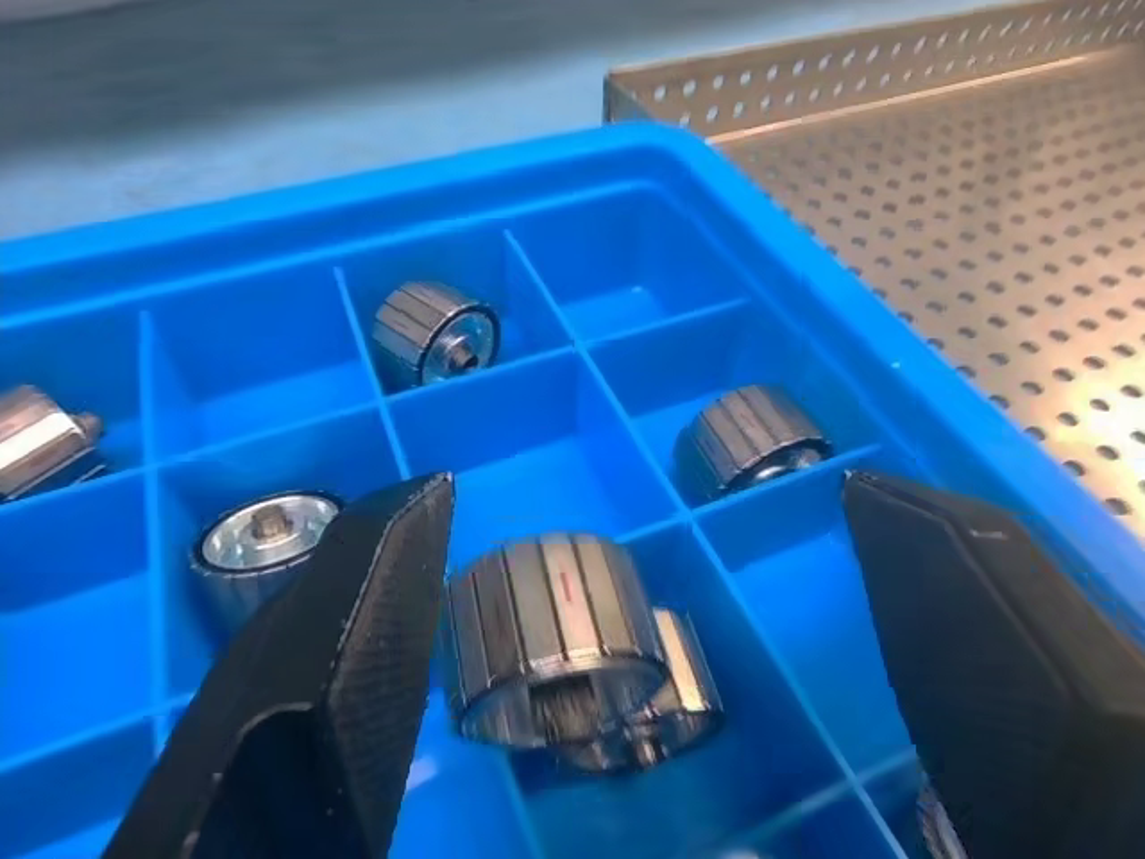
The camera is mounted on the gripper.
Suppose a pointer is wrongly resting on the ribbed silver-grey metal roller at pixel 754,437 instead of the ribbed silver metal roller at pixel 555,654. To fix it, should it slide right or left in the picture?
left

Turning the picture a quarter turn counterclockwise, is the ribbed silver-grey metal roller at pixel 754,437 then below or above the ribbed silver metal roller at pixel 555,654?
above

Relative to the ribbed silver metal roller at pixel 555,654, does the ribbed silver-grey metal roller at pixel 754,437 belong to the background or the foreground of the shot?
the background

